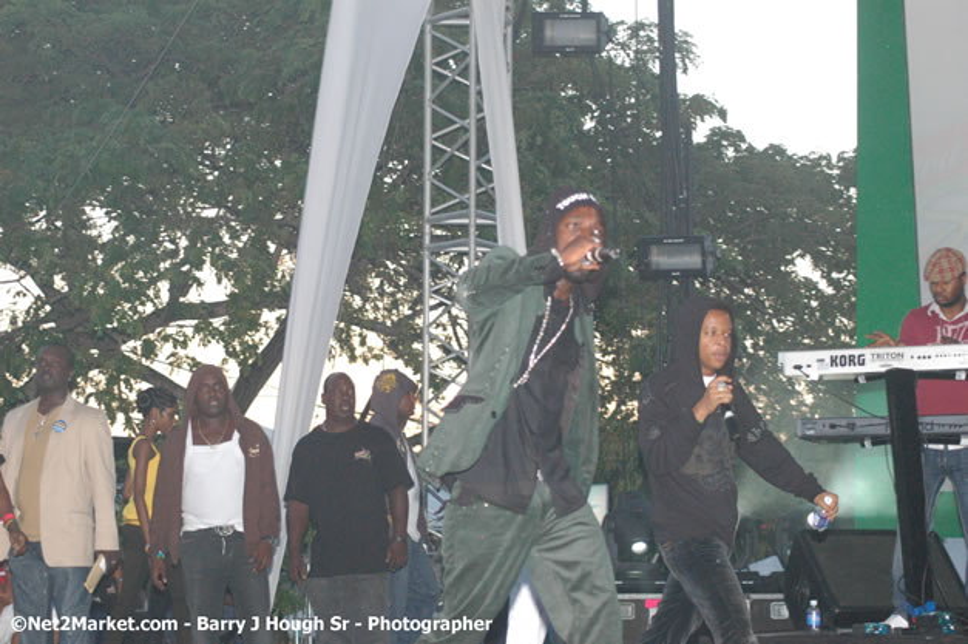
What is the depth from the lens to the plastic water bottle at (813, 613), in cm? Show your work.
Edge pixels: (813, 599), (813, 630)
Real size across the view ~ 17.3 cm
Size in pixels = 630 - 599 = 31 px
Focal length ~ 1510 px
Depth = focal length * real size / size in pixels = 1510 * 17.3 / 31 = 842.7 cm
